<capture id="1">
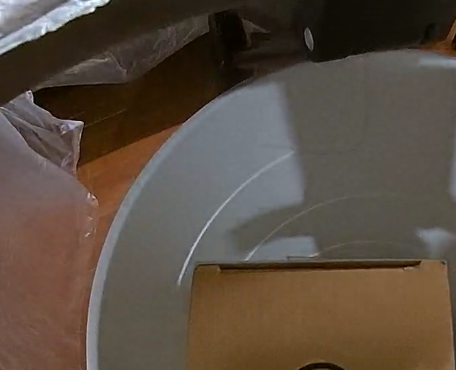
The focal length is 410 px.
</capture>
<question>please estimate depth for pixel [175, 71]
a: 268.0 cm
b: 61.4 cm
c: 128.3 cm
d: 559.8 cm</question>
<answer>c</answer>
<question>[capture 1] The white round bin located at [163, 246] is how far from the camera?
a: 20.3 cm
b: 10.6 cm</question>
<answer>a</answer>
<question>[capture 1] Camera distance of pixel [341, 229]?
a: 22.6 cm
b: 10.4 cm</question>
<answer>a</answer>
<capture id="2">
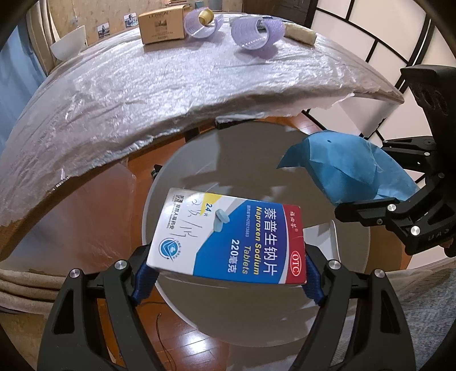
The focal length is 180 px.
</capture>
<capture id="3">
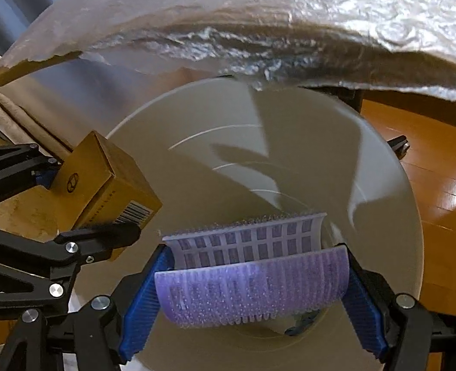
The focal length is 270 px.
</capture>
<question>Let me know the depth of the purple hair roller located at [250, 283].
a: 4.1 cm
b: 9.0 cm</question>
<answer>b</answer>
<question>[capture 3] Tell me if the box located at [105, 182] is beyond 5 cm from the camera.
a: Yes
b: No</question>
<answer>a</answer>
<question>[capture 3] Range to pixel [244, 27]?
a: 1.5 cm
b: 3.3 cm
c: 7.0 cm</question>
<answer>c</answer>
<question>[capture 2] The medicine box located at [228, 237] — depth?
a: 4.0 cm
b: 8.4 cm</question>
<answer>b</answer>
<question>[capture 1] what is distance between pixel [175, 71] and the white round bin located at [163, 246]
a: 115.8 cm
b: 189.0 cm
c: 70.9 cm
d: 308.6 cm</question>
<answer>a</answer>
